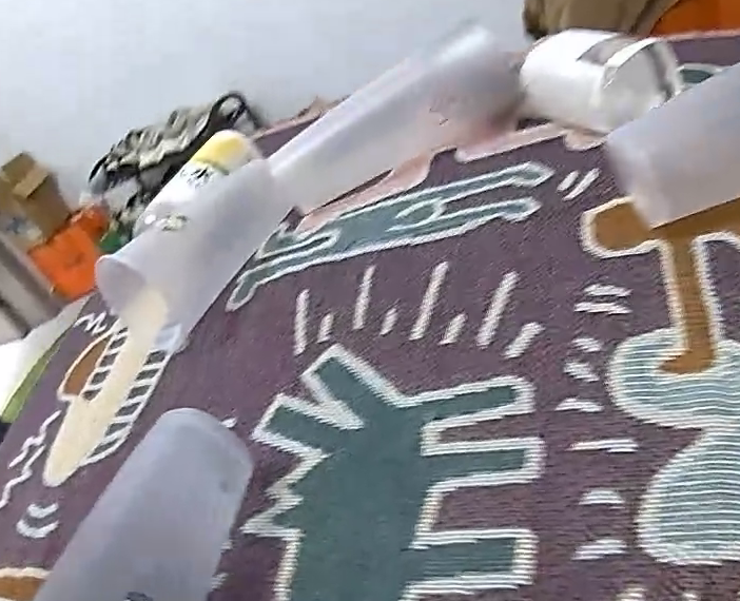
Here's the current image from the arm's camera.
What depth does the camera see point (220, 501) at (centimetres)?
approx. 29.2 cm
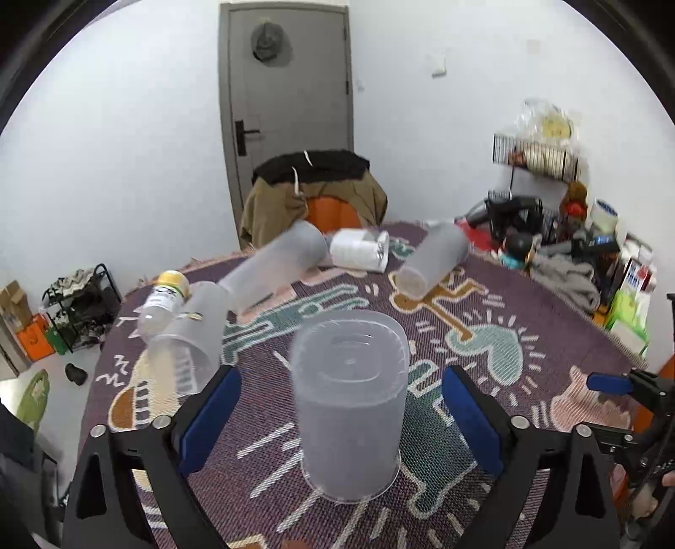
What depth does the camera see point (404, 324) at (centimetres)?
approx. 34.5 cm
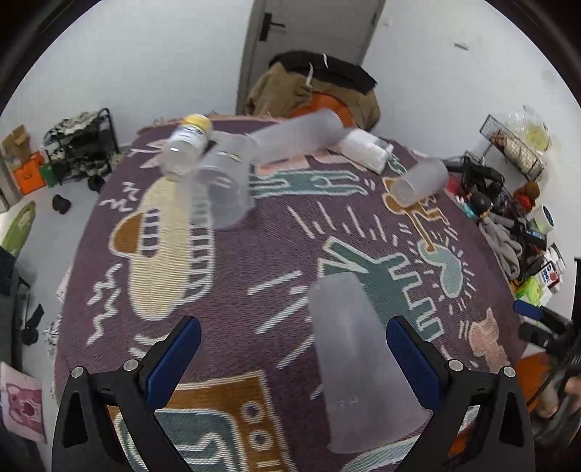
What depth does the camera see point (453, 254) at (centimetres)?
approx. 34.2 cm
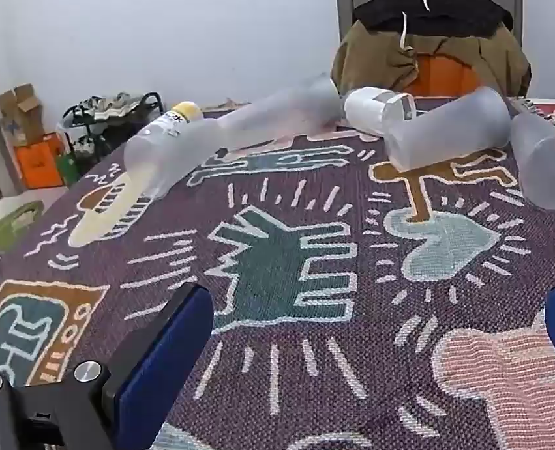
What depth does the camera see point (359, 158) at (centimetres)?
approx. 52.2 cm
